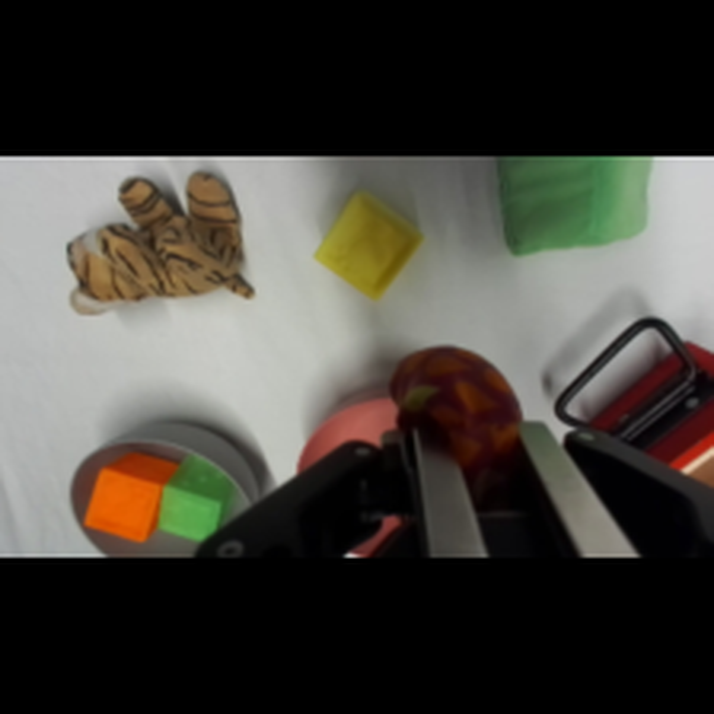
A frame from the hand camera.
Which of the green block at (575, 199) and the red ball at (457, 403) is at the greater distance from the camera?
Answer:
The green block.
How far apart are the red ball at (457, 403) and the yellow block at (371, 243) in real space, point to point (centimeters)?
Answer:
About 18.0 centimeters.
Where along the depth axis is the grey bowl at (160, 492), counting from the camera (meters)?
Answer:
About 0.351 meters.
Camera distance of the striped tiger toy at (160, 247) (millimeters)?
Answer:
About 240 millimeters.
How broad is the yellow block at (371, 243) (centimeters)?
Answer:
About 5.2 centimeters.
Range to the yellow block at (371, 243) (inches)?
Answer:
About 10.4 inches.
